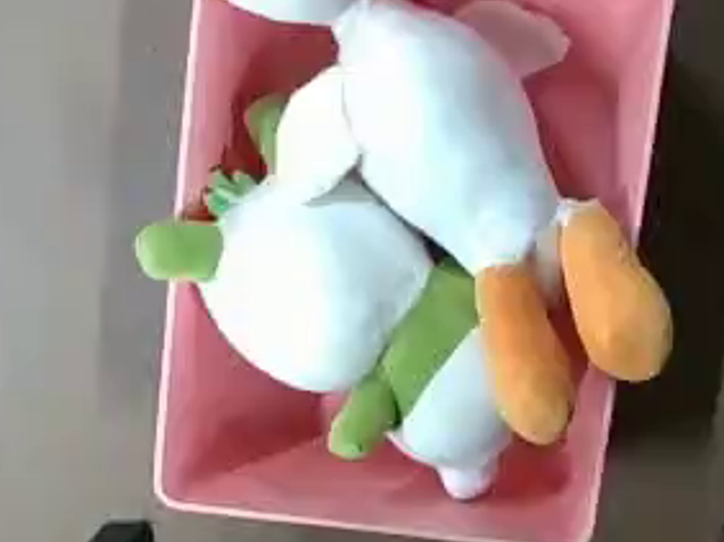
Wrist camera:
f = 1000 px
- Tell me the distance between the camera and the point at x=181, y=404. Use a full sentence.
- The estimated depth of the point at x=181, y=404 from the camera is 0.572 m.
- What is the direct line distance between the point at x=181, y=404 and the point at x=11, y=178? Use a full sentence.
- From the point at x=181, y=404 to the point at x=11, y=178 it is 0.192 m.
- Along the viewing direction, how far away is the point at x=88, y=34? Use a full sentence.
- The picture puts the point at x=88, y=34 at a depth of 0.622 m.
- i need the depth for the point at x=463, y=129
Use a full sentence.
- Relative to the camera, the point at x=463, y=129 sits at a depth of 0.497 m.
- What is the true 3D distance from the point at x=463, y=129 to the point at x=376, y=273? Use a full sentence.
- The real-world distance between the point at x=463, y=129 and the point at x=376, y=273 is approximately 0.088 m.
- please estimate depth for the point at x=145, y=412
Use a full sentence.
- In camera coordinates, the point at x=145, y=412 has a depth of 0.669 m.
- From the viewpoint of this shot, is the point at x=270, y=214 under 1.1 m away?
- yes
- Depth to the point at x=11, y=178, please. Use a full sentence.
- The estimated depth of the point at x=11, y=178 from the camera is 0.648 m.
